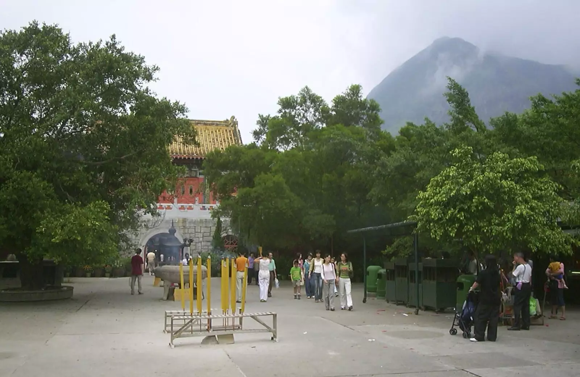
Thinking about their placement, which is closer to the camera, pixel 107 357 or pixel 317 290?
pixel 107 357

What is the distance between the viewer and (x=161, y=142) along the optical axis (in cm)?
1908

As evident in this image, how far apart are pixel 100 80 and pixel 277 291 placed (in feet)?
35.6

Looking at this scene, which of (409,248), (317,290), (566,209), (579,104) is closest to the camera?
(566,209)

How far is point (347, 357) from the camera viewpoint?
9.11 m

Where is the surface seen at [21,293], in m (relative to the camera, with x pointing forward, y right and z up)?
(18.09, -8.24, -3.23)

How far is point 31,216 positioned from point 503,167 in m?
12.6

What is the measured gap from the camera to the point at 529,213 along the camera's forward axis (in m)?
12.3

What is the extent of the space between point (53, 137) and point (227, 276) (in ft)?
33.2

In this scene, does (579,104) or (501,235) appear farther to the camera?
(579,104)

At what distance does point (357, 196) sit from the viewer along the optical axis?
28.5 metres

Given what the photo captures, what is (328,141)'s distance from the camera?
27781 mm

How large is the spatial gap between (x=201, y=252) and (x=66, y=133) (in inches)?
739

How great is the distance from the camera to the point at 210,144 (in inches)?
1581

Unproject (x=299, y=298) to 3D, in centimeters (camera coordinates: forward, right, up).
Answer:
(2048, 35, -381)

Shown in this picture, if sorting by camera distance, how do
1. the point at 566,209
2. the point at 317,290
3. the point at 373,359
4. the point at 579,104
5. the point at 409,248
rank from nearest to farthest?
the point at 373,359 → the point at 566,209 → the point at 579,104 → the point at 317,290 → the point at 409,248

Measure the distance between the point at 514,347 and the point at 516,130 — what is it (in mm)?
8600

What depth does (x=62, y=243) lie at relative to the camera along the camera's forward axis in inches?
635

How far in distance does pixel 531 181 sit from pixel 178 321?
855cm

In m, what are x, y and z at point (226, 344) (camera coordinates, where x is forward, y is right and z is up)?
(10.24, -1.11, -2.71)

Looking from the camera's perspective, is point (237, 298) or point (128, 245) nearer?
point (237, 298)

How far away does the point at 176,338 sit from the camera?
1079 centimetres

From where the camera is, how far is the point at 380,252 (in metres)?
32.3
